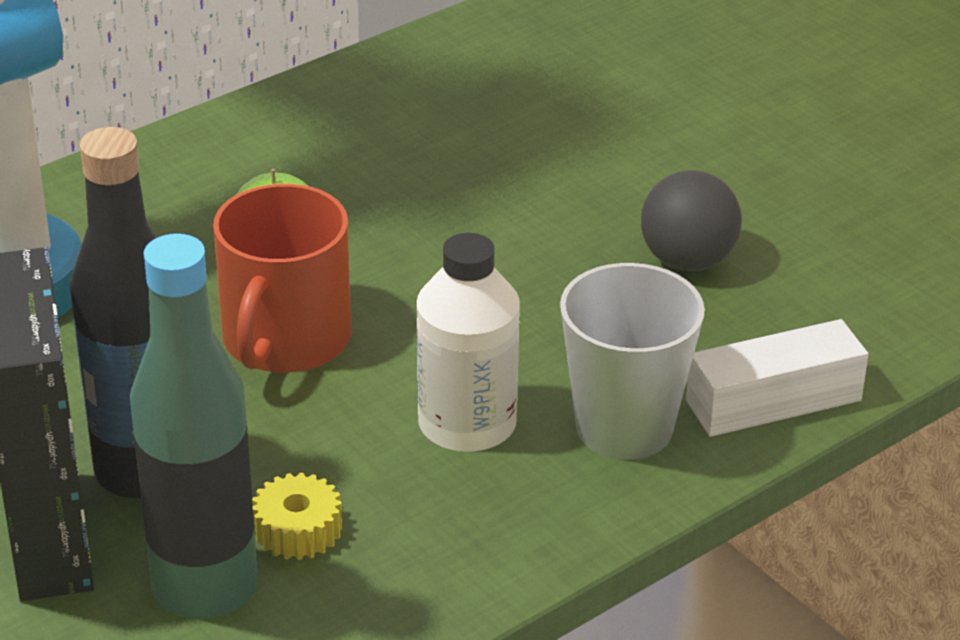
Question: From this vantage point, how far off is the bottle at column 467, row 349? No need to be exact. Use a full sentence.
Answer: Measured from the camera, the bottle at column 467, row 349 is 1.3 metres away.

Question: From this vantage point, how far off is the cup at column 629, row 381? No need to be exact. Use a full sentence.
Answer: Measured from the camera, the cup at column 629, row 381 is 1.3 metres away.

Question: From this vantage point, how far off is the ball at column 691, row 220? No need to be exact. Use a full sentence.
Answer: Measured from the camera, the ball at column 691, row 220 is 1.5 metres away.

